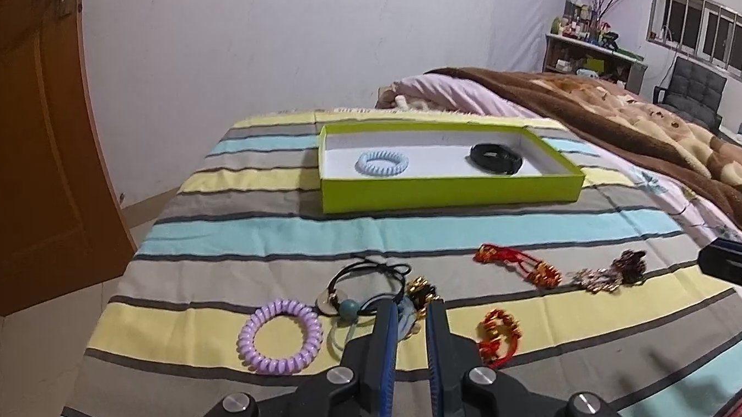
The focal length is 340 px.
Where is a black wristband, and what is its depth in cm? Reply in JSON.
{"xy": [496, 158], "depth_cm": 38.3}
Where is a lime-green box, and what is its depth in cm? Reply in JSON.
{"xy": [438, 178], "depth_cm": 29.7}
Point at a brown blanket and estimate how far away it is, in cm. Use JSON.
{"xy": [689, 153], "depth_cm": 66.4}
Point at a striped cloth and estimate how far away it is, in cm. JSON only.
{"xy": [677, 352], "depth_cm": 18.7}
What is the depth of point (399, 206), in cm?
30.7
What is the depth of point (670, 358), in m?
0.18
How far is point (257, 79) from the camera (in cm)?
113.7
